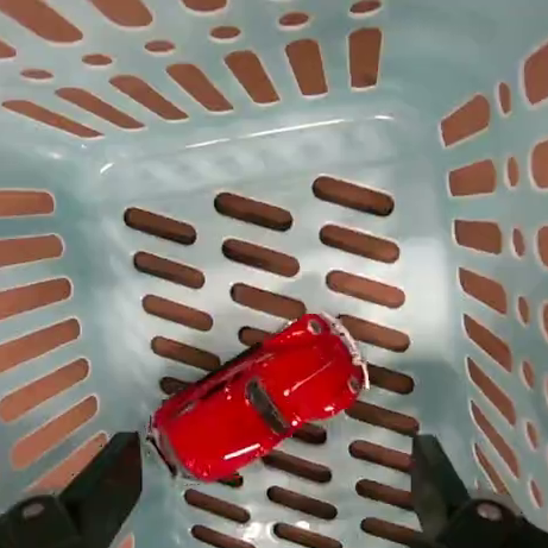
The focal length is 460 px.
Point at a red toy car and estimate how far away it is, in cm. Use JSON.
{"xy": [306, 373], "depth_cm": 20.2}
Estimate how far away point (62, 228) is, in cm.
20.8
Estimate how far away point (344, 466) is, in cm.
23.3
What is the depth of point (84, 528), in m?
0.106
